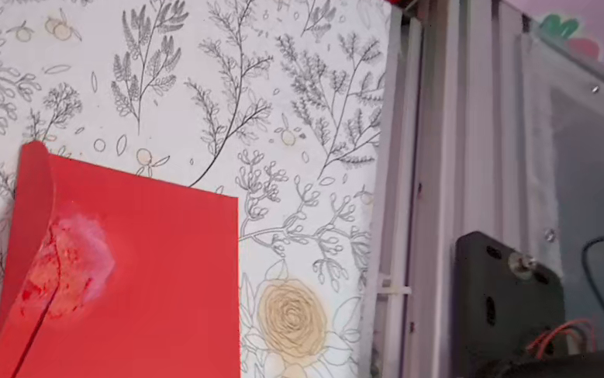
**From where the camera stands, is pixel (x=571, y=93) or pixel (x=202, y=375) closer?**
Pixel (x=202, y=375).

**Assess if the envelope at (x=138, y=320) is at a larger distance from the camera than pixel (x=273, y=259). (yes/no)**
No.

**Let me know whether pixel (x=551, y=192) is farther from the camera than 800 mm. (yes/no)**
No.

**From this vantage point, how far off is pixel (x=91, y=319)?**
198 mm.

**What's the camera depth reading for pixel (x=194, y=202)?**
255 mm.

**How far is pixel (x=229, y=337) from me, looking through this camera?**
238 mm.

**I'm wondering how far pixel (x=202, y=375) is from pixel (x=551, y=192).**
283 mm.

